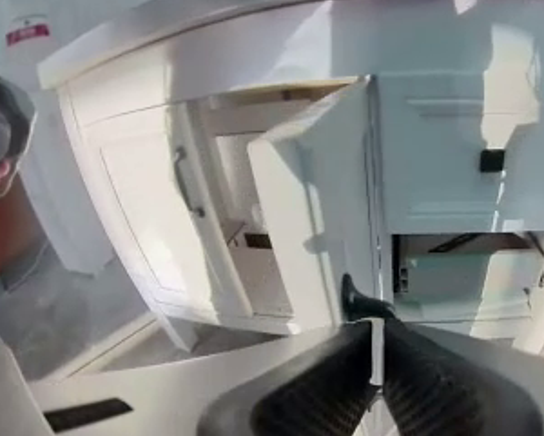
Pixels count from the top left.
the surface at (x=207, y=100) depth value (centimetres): 39.3
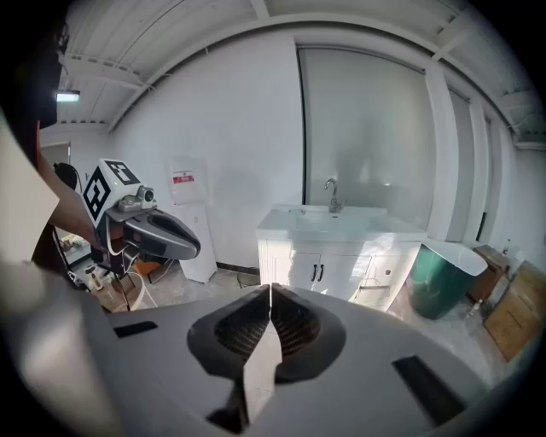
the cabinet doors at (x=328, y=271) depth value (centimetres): 65.5
